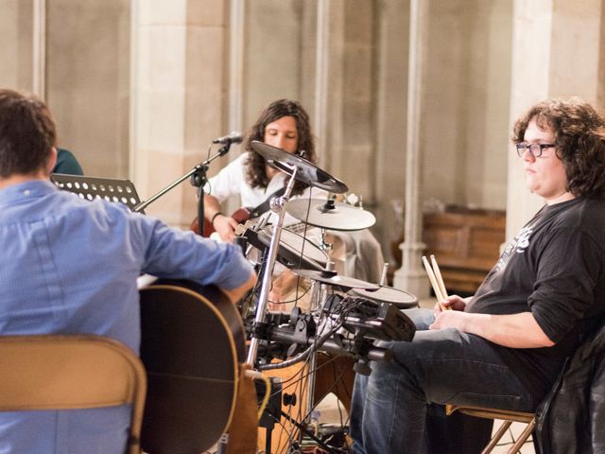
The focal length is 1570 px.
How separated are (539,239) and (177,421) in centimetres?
137

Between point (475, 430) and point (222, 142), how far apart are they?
1779 millimetres

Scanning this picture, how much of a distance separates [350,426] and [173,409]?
1.47m

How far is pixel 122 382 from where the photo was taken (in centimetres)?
292

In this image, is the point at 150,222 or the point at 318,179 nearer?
the point at 150,222

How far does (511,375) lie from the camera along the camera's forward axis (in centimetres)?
415

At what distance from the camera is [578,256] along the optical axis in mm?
3985

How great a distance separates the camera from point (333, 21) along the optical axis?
1140 centimetres

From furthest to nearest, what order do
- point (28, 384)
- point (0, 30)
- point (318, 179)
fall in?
point (0, 30), point (318, 179), point (28, 384)

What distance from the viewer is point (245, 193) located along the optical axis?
6.89 meters

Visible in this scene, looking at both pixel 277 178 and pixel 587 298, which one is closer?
pixel 587 298

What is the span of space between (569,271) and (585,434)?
0.41m

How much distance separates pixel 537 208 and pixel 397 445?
10.4ft

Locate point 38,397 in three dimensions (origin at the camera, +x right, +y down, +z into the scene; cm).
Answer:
(-48, 31, 282)

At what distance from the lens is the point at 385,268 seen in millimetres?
5321

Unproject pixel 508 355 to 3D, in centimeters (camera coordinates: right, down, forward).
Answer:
(55, 34, 418)

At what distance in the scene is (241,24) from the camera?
33.8 feet

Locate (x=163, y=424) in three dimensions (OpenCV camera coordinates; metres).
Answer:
(-0.28, 0.40, 3.16)

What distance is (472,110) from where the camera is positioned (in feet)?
41.6

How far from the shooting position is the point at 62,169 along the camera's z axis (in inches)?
282

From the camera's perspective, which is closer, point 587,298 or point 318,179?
point 587,298

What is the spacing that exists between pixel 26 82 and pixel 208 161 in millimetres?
5630

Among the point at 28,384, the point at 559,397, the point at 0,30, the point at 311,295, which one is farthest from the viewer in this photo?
the point at 0,30
